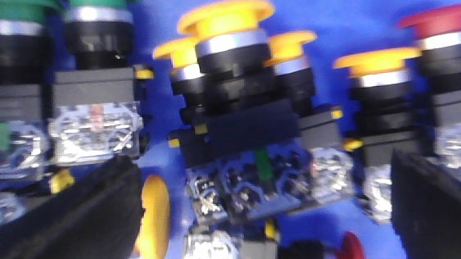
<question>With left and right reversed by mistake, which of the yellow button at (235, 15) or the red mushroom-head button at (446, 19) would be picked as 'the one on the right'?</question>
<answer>the yellow button</answer>
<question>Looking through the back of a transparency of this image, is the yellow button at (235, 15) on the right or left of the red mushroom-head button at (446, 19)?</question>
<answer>right</answer>
